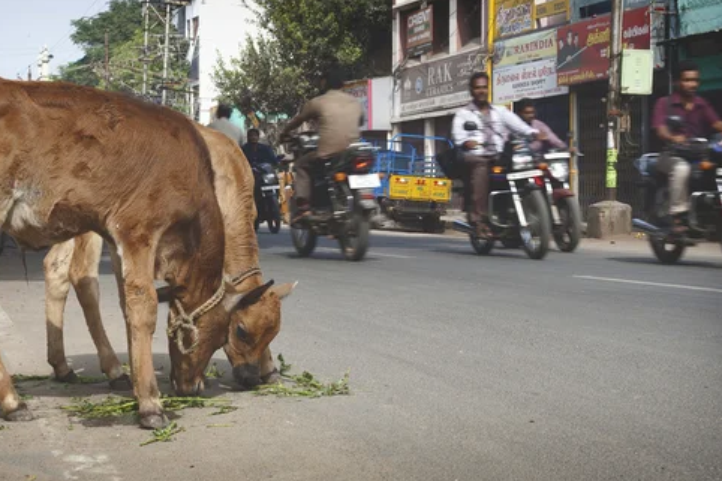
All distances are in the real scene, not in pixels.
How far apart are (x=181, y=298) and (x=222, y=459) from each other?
1.14 meters

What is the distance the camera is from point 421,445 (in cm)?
467

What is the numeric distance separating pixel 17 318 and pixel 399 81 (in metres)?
30.8

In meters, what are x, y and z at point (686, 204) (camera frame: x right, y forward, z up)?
(3.65, 12.98, 0.40)

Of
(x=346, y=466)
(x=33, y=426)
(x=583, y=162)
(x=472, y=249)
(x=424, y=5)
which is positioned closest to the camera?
(x=346, y=466)

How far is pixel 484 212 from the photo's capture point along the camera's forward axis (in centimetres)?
1501

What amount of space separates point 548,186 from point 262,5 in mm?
29812

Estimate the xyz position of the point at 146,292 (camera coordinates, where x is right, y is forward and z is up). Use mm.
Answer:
(-954, 5089, -233)

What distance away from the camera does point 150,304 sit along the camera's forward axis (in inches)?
201

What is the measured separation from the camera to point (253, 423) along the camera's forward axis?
5.22 metres

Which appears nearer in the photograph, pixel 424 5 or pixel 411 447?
pixel 411 447

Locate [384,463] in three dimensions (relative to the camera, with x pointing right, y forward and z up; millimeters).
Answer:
(89, 4384, -852)

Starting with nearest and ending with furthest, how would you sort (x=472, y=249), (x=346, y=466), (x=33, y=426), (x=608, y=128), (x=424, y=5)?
(x=346, y=466)
(x=33, y=426)
(x=472, y=249)
(x=608, y=128)
(x=424, y=5)

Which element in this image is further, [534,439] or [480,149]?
[480,149]

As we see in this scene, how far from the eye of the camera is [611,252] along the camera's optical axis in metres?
16.9

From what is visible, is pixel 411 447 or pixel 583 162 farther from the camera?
pixel 583 162

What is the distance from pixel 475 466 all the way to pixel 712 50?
2117 cm

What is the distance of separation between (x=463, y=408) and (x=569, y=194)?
953 cm

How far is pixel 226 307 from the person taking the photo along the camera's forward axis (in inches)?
223

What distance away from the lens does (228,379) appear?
21.0 ft

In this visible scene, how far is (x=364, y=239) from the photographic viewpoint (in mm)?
14287

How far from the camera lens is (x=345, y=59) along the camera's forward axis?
41.1 m

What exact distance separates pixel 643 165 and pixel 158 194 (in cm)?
936
